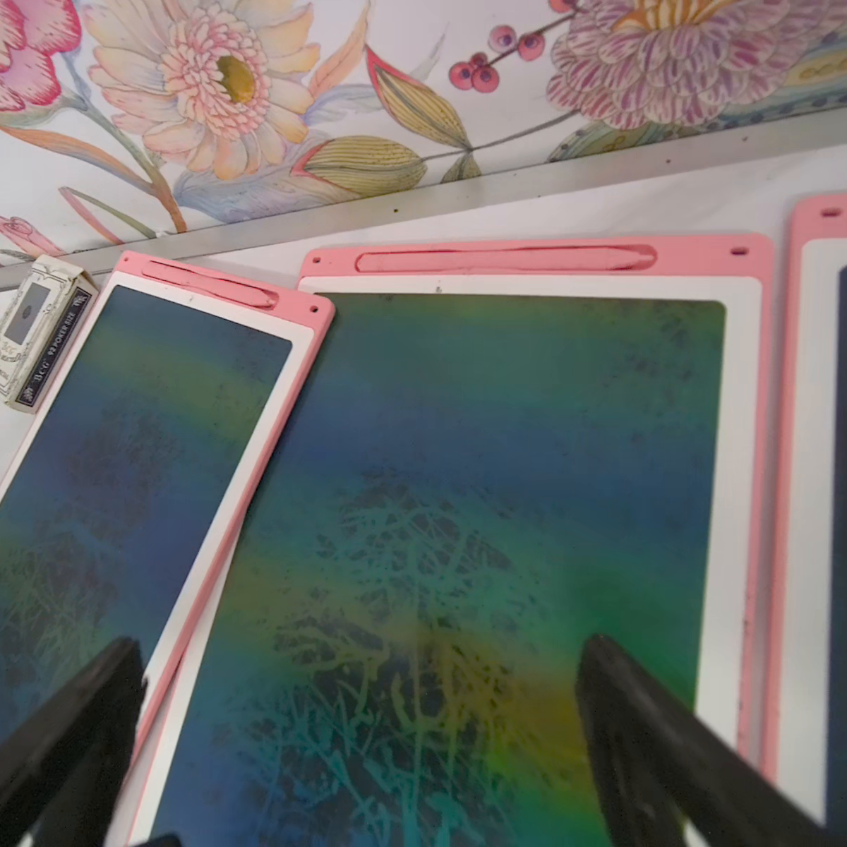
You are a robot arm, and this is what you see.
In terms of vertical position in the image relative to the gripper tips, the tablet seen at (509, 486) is further up.
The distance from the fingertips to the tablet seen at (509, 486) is 9.5 cm.
